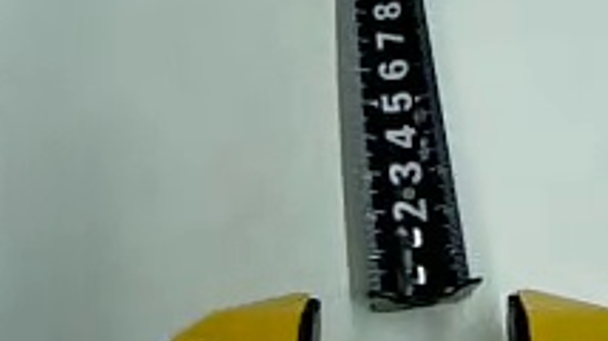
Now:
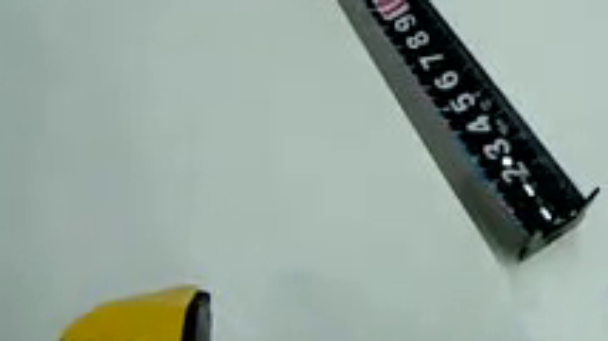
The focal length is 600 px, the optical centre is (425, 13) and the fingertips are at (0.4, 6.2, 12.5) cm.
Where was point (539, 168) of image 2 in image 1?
[439, 217]
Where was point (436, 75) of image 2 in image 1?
[385, 59]
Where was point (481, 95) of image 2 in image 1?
[420, 102]
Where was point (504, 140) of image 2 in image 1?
[418, 166]
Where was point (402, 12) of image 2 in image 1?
out of view
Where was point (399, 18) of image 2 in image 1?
out of view
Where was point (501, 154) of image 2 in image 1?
[406, 182]
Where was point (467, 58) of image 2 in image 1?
[425, 52]
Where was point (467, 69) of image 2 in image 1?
[420, 65]
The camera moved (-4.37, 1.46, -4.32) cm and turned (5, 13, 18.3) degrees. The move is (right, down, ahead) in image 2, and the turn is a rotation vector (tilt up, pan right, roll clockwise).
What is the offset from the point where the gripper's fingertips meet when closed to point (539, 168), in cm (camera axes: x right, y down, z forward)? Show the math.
Same point in image 1: (439, 217)
Lens distortion: small
Without the rotation = (439, 217) rotated by (-5, -13, -18.3) degrees = (377, 285)
Disparity in x = 377 - 539 = -162 px
Pixels from centre = 377 - 425 = -48 px
Depth = (focal length · move right - pixels from centre · move ahead) / disparity = (600 · (-4.37) - (-48) · (-4.32)) / (-162) = (-2622 - 207.36) / (-162) = -2829.36 / (-162) = 17.5 cm
Right of the camera ≈ 3.4 cm
Down from the camera ≈ 4.7 cm
Offset = (right, down, depth) - fingertips = (3.4, 4.7, 17.5) - (0.4, 6.2, 12.5) = (3.0, -1.5, 5.0) cm
If I closed now, would that point be between the fingertips? no
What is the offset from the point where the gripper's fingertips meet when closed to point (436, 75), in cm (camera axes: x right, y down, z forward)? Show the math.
Same point in image 1: (385, 59)
Lens distortion: small
Without the rotation = (385, 59) rotated by (-5, -13, -18.3) degrees = (271, 148)
Disparity in x = 271 - 436 = -165 px
Pixels from centre = 271 - 425 = -154 px
Depth = (focal length · move right - pixels from centre · move ahead) / disparity = (600 · (-4.37) - (-154) · (-4.32)) / (-165) = (-2622 - 665.28) / (-165) = -3287.28 / (-165) = 19.9 cm
Right of the camera = (x - centre x) · depth / focal length = (436 - 425) · 19.9 / 600 = 0.4 cm
Down from the camera = (y - centre y) · depth / focal length = (75 - 13) · 19.9 / 600 = 2.1 cm
Offset = (right, down, depth) - fingertips = (0.4, 2.1, 19.9) - (0.4, 6.2, 12.5) = (0.0, -4.1, 7.4) cm
If I closed now, would that point be between the fingertips? no
